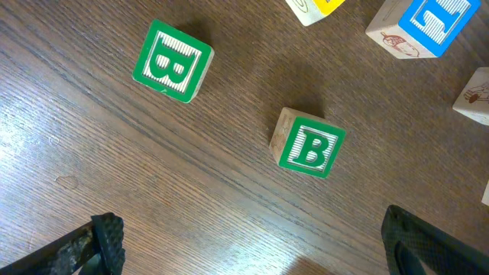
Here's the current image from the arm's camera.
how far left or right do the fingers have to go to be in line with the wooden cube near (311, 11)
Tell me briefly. 3.5 centimeters right, roughly.
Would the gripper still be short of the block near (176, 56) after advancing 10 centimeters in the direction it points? Nope
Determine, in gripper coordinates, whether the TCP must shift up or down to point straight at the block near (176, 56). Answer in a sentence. Go up.
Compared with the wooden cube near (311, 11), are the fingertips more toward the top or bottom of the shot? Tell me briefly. The fingertips are nearer the bottom of the shot than the wooden cube near (311, 11).
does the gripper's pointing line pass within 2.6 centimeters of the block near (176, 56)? Nope
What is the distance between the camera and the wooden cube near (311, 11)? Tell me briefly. Roughly 12.7 centimeters from the viewpoint.
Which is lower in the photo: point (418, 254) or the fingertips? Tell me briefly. Point (418, 254) is lower in the photo.
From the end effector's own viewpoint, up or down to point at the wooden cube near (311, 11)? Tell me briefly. Up, toward the wooden cube near (311, 11).
